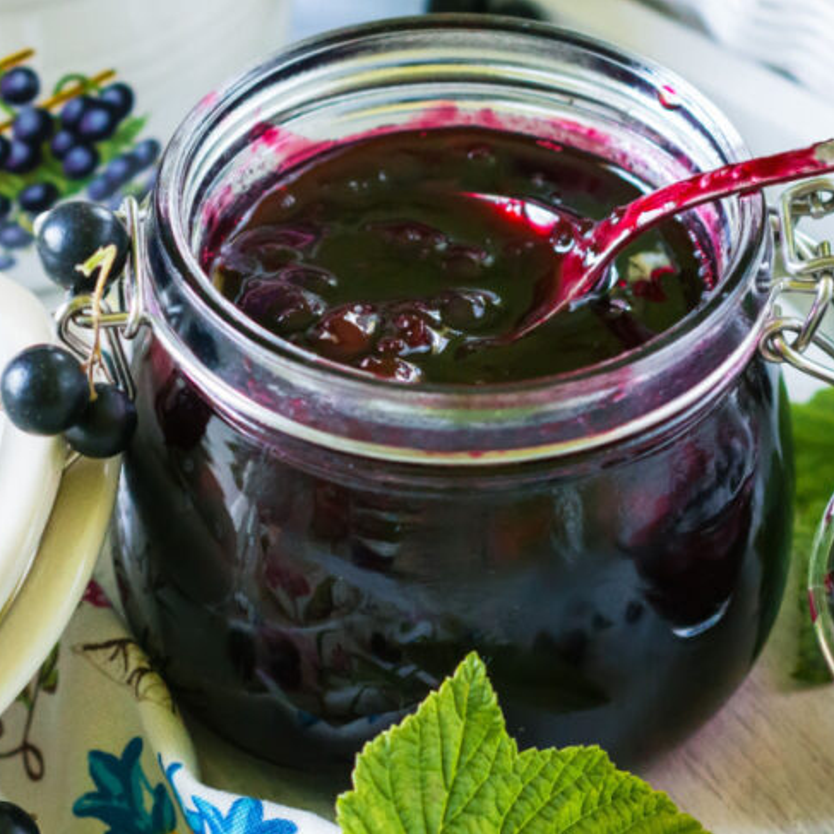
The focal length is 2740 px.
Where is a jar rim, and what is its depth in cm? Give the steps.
Location: (494, 391)
Endpoints: (151, 211), (750, 285)
Size in pixels = sqrt((750 - 151)^2 + (285 - 211)^2) = 604 px
True size: about 8.9 cm
Depth = focal length * true size / size in pixels = 2740 * 8.9 / 604 = 40.4 cm
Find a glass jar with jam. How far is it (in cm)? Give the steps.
Location: (446, 420)
Endpoints: (415, 21), (524, 742)
Size in pixels = sqrt((524 - 415)^2 + (742 - 21)^2) = 729 px
True size: about 11.1 cm
Depth = focal length * true size / size in pixels = 2740 * 11.1 / 729 = 41.7 cm
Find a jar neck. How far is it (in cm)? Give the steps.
Location: (437, 98)
Endpoints: (153, 223), (762, 250)
Size in pixels = sqrt((762 - 153)^2 + (250 - 223)^2) = 610 px
True size: about 9.4 cm
Depth = focal length * true size / size in pixels = 2740 * 9.4 / 610 = 42.2 cm
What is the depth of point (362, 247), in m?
0.427
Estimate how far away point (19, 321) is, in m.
0.443
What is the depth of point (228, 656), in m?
0.429
